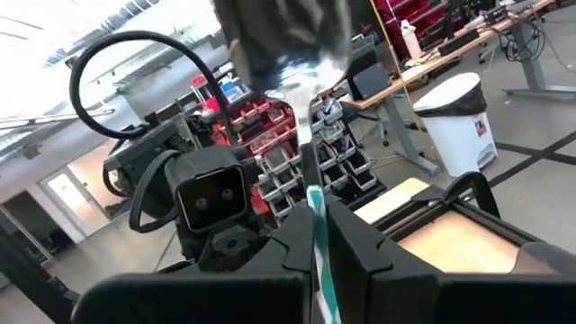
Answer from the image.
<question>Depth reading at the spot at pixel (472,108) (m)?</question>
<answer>1.85 m</answer>
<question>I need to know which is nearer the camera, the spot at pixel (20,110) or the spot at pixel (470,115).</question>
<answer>The spot at pixel (470,115)</answer>
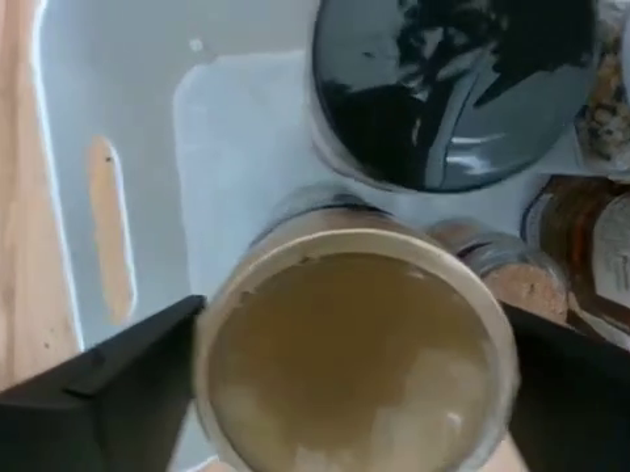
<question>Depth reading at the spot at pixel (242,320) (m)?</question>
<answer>0.07 m</answer>
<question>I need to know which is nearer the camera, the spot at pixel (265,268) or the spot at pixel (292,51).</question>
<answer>The spot at pixel (265,268)</answer>
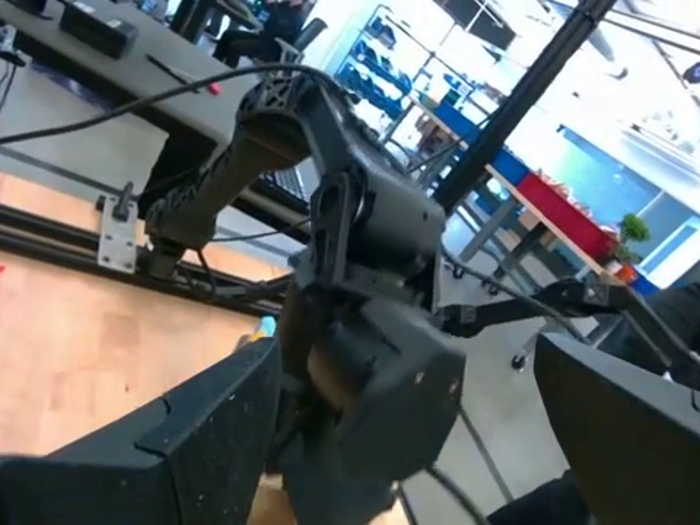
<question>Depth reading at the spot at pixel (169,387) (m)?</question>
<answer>0.60 m</answer>
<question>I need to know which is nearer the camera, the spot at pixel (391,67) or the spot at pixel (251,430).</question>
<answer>The spot at pixel (251,430)</answer>
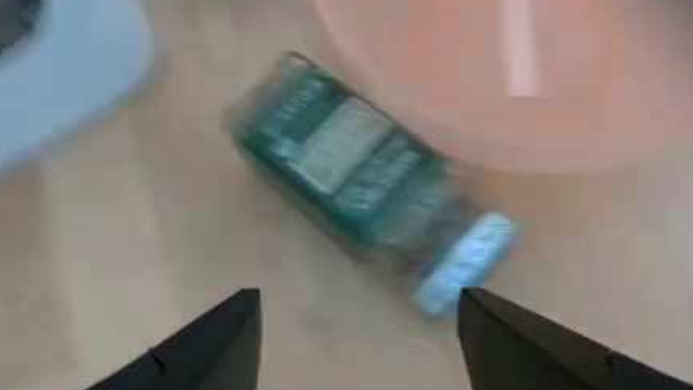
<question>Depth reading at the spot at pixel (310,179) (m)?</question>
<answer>0.18 m</answer>
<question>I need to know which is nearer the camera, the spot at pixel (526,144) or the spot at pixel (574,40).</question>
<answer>The spot at pixel (526,144)</answer>
